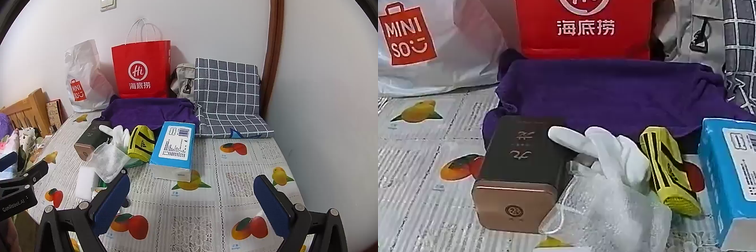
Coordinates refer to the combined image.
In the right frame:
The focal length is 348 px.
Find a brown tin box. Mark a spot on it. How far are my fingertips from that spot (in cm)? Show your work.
Where the fingertips would meet: pixel (536, 250), depth ~ 13.1 cm
Brown tin box: pixel (521, 175), depth ~ 32.6 cm
Forward = object depth - fingertip depth = 32.6 - 13.1 = 19.5 cm
Right of the fingertips ~ -1.5 cm
Down from the fingertips ~ -2.1 cm
Distance = sqrt(forward**2 + right**2 + down**2) = sqrt(19.5**2 + (-1.5)**2 + (-2.1)**2) = 19.7 cm
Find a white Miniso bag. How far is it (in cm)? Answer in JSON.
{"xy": [414, 17], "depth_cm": 46.0}
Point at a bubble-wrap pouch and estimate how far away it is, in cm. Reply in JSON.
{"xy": [620, 220], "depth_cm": 30.1}
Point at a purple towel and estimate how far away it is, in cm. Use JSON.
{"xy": [617, 99], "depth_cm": 52.8}
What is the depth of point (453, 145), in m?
0.471
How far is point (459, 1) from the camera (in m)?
0.470
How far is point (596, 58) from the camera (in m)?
0.575
